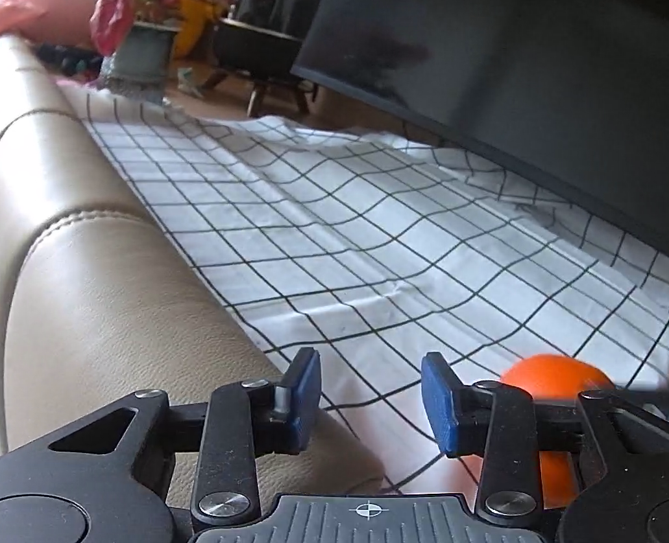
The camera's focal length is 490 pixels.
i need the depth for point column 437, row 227 I'd say 44.3 centimeters.
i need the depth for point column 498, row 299 I'd say 37.3 centimeters.
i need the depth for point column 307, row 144 I'd say 61.8 centimeters.
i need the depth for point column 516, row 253 I'd say 41.8 centimeters.
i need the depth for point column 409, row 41 I'd say 61.3 centimeters.
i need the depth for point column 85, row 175 I'd say 25.6 centimeters.
